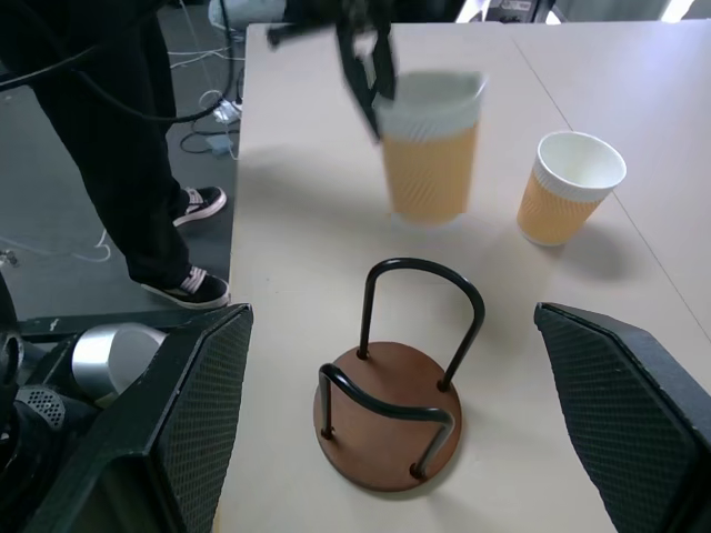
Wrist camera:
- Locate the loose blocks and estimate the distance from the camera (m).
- Loose blocks not visible.
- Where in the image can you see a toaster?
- Toaster not found.
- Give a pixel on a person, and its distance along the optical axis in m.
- (134,167), 0.891 meters
